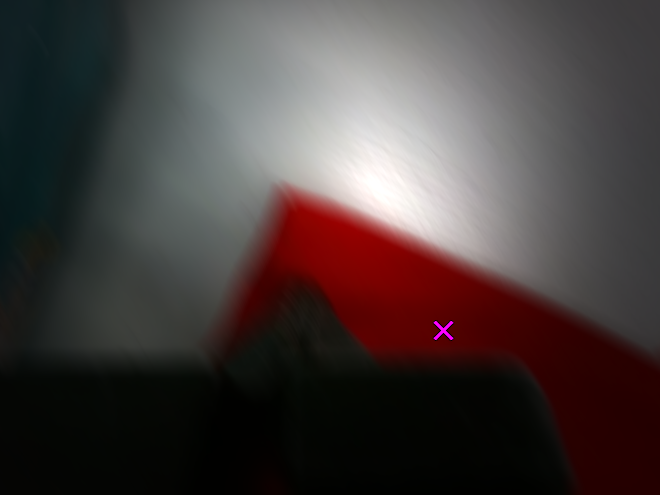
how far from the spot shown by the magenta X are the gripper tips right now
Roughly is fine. 6 centimeters
